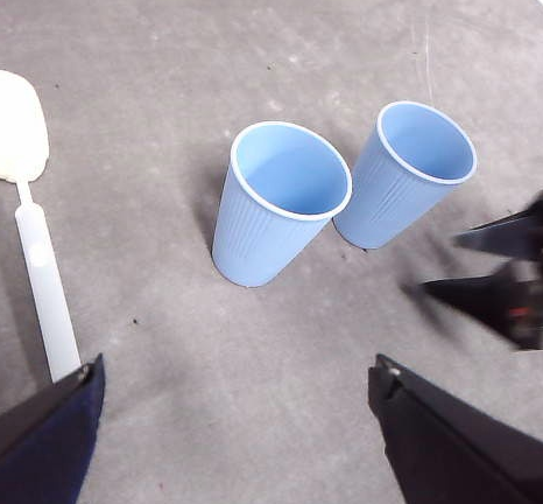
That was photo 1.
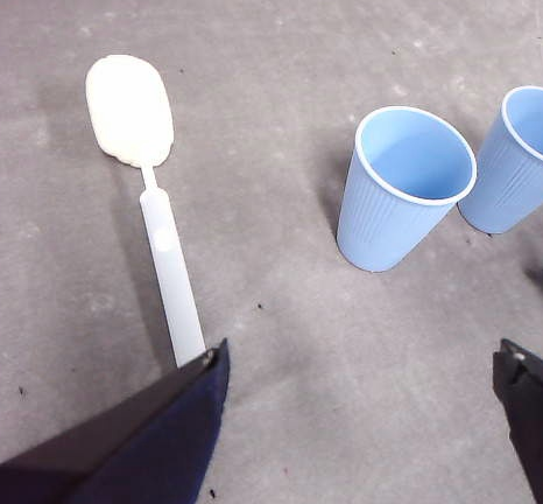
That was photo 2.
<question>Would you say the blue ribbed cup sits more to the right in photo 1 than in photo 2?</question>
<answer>No</answer>
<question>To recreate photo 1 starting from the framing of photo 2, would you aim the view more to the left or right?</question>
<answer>Right</answer>
